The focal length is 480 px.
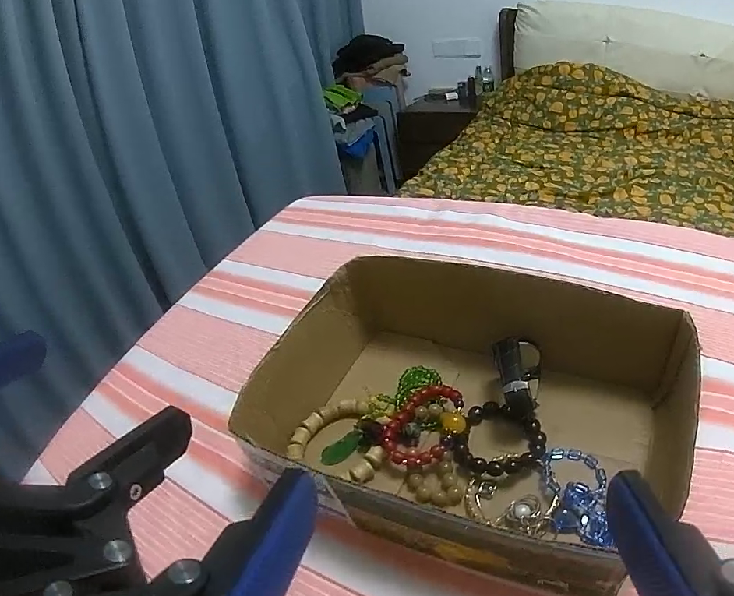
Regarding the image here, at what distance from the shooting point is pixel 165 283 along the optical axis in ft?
5.163

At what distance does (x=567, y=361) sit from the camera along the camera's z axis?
374 mm

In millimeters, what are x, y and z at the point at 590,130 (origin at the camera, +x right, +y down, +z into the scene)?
(834, -675, 1638)

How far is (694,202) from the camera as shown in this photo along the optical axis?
114.5cm

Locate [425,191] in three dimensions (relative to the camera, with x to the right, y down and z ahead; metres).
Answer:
(0.160, -0.308, 1.350)

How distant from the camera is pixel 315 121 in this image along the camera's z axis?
1.940 metres

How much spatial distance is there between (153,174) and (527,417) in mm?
1465

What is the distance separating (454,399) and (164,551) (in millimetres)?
272

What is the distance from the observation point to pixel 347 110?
2.122m

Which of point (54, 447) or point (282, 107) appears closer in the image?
point (54, 447)

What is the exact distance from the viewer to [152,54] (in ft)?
4.333

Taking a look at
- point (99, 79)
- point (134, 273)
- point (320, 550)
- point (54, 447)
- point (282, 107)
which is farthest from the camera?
point (282, 107)

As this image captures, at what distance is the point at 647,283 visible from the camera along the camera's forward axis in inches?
18.20

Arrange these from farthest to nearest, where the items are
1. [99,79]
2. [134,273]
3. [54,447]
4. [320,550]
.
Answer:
[134,273], [99,79], [54,447], [320,550]

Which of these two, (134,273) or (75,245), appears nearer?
(75,245)

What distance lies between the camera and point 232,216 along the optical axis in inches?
70.43

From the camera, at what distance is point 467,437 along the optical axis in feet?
1.155

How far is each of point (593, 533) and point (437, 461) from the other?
0.415 ft

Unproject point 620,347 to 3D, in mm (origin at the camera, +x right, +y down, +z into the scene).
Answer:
(198, 37, 338)

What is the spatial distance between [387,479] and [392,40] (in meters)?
2.595

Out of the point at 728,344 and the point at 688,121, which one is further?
the point at 688,121

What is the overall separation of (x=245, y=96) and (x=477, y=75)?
4.046ft

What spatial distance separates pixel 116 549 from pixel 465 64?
2601mm
